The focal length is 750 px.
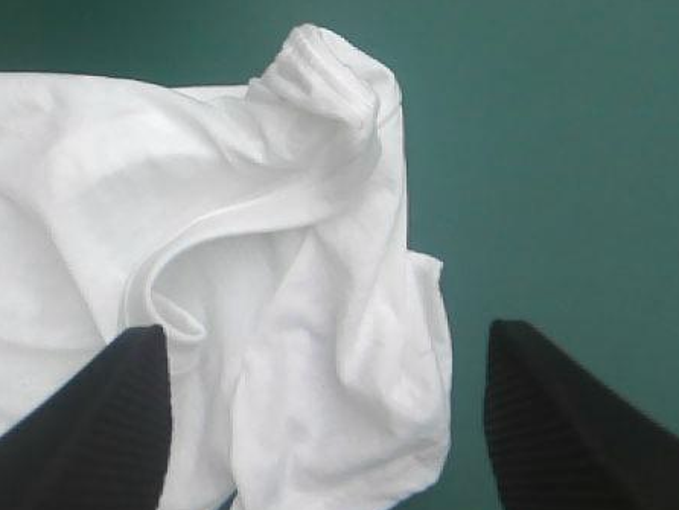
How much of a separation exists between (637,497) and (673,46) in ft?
1.070

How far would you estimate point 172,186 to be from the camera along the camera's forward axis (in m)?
0.317

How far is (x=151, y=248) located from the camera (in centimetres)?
33.0

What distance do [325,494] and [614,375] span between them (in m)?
0.136

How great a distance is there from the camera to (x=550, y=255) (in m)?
0.346

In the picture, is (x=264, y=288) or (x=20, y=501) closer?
(x=20, y=501)

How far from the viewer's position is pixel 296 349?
1.100 ft

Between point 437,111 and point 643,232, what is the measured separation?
0.106 metres

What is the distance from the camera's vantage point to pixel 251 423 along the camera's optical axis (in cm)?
33.1

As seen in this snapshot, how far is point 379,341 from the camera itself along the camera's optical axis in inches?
12.59

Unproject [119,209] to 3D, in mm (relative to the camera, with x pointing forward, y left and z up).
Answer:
(316, 93, 19)

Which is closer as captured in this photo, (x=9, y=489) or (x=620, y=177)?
(x=9, y=489)

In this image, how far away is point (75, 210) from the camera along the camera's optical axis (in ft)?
1.020

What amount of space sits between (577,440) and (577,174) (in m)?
0.279

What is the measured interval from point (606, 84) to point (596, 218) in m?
0.063

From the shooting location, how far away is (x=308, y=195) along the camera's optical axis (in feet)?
1.044

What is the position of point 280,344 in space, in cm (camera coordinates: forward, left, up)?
(33.5, 2.6, -3.9)

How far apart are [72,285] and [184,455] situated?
9.1 cm

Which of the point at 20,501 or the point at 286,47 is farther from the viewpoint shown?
the point at 286,47

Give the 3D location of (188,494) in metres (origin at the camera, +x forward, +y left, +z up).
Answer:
(0.335, 0.065, -0.102)

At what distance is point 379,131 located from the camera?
0.323 m
